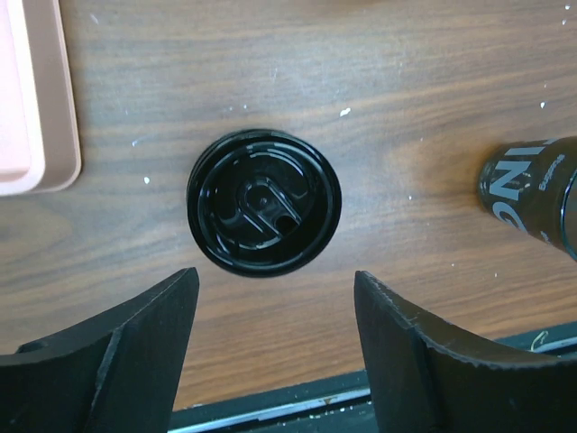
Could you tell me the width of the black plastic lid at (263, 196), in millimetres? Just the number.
90

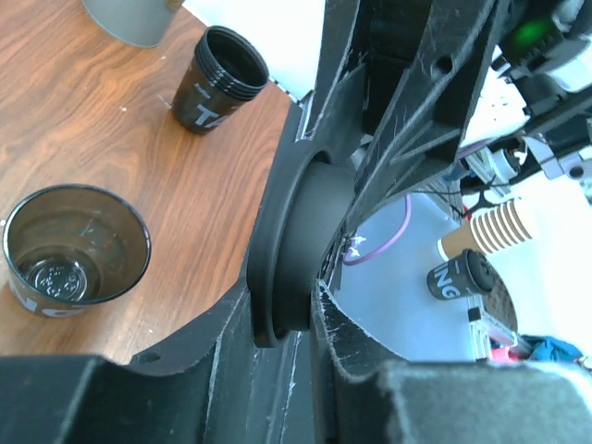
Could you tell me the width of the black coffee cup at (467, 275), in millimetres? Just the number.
76

